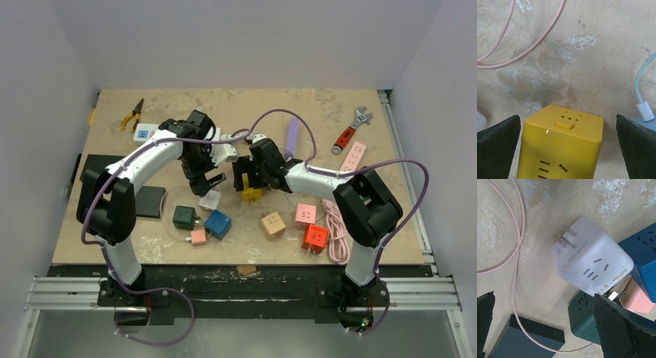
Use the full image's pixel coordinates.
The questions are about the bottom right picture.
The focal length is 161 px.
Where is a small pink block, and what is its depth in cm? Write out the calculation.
Location: (636, 300)
Opposite edges: (625, 289), (646, 313)
Apparent size = √((646 - 625)² + (313 - 289)²) = 32 px
Real size ≈ 4.6 cm
Depth = focal length × real size / apparent size = 161 × 4.6 / 32 = 23.1 cm
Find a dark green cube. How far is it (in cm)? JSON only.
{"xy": [583, 317], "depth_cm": 20.0}
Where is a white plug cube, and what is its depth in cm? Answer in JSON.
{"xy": [593, 263], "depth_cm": 14.6}
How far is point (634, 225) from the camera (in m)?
0.191
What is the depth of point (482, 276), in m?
0.223
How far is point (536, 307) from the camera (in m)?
0.257
